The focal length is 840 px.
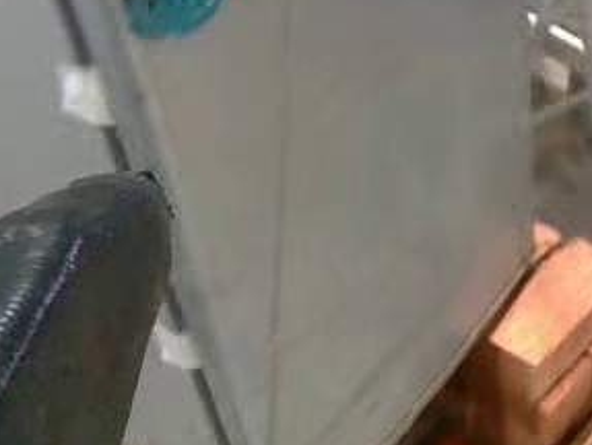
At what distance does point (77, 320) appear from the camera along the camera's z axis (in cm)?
7.5

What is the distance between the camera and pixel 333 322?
67.0cm

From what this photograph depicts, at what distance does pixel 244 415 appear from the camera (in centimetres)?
62.0

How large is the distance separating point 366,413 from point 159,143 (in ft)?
1.204

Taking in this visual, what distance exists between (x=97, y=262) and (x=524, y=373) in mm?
865

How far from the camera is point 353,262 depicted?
0.670m

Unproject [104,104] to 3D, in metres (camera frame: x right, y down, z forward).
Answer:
(-0.104, -0.066, 0.473)

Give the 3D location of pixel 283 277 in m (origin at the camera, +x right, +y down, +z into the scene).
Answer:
(-0.008, 0.038, 0.604)

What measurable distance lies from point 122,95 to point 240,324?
0.629 feet

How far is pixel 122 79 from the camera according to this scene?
455mm

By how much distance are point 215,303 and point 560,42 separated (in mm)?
628

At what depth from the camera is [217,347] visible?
578 millimetres

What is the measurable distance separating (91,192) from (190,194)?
1.393 ft

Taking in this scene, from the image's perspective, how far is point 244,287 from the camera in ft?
1.882

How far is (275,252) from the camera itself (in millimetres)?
587

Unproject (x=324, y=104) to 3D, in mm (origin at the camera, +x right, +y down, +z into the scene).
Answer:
(20, -82, 581)

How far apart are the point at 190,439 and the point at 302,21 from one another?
0.361 m

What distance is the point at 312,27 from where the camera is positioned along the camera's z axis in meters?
0.549
